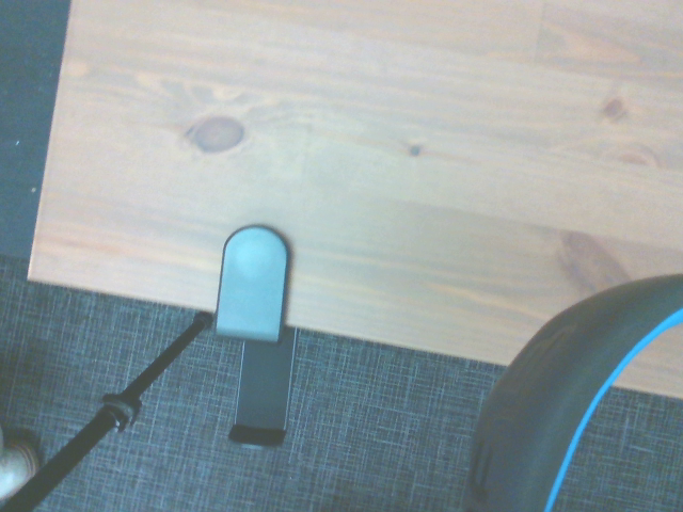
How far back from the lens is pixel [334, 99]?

39.4 cm.

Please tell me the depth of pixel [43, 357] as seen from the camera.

111.9 cm.

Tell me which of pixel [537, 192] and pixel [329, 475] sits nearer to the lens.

Pixel [537, 192].

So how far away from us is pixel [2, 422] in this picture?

112.5 cm.

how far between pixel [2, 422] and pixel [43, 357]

13.5 cm.

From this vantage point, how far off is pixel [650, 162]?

39.1 cm.

